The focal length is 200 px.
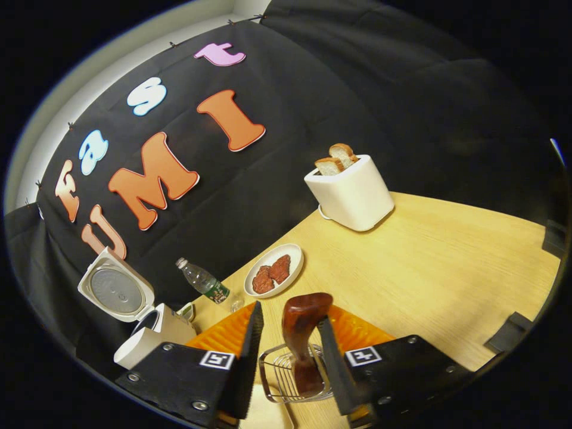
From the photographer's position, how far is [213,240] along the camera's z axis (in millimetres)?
725

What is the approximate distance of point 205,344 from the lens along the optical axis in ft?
0.233

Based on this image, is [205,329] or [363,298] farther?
[205,329]

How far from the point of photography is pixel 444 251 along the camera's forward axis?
22.7 centimetres

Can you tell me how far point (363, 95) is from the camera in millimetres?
647

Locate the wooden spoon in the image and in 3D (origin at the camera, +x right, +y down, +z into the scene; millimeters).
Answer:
(301, 333), at (10, 88, 102)

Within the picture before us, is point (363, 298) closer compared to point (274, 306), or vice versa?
point (363, 298)

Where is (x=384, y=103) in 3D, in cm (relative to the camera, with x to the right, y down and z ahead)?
(41.8, -53.9, 60.2)

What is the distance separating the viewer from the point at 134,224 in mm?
625

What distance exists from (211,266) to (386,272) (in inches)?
27.22

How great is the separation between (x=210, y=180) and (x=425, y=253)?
708 mm

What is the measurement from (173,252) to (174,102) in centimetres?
72.4

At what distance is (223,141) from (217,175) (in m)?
0.152

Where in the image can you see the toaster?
[351,191]

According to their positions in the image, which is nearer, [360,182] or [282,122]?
[360,182]

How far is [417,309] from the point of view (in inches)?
7.16

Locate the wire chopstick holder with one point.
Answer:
(288,378)

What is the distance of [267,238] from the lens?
776 millimetres

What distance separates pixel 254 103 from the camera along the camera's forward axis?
25.03 inches

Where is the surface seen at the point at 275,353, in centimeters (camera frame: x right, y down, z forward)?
(-1.8, 28.0, 25.1)
